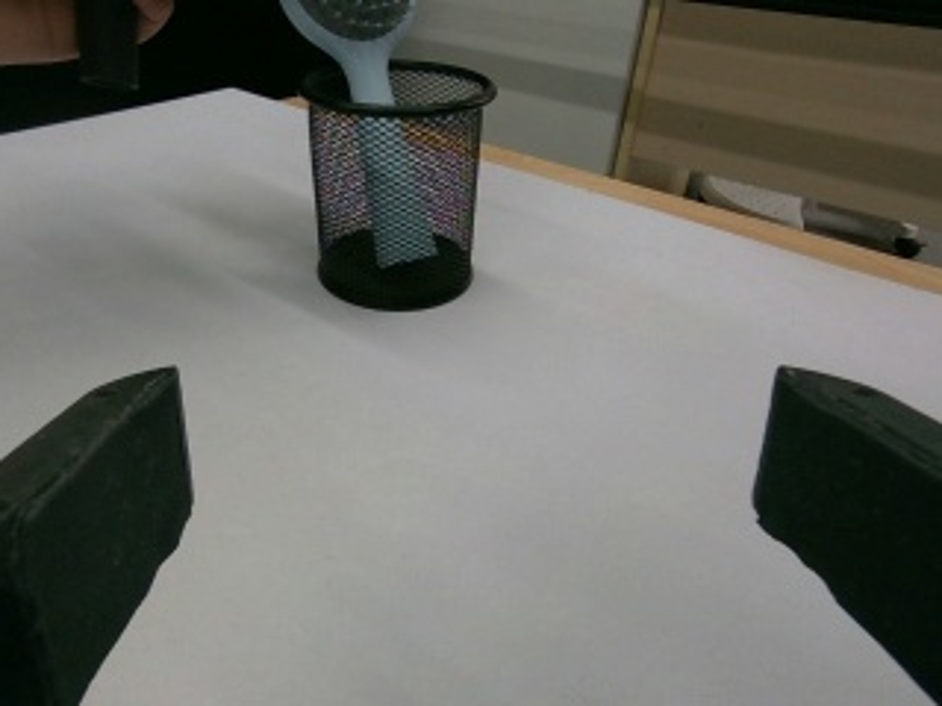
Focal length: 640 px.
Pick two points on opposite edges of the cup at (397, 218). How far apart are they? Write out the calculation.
Physical span ≈ 12.7 cm
Edge pixels: (397, 63), (397, 310)
Apparent span = 310 - 63 = 247 px
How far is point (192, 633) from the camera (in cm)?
17.3
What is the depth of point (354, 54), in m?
0.302
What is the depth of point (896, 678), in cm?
16.9
